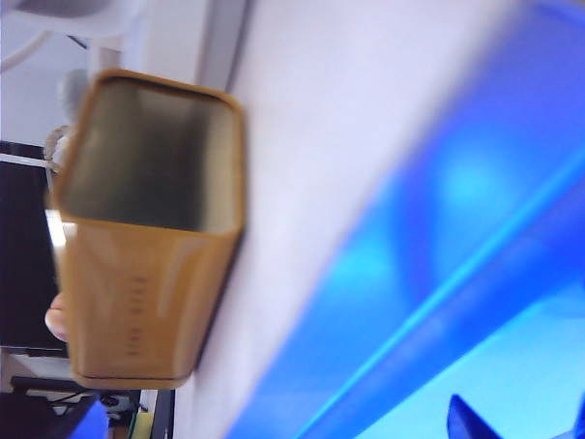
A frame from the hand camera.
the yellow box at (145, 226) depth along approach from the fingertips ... 6 centimetres
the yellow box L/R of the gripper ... left
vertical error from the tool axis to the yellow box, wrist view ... up by 1 centimetre
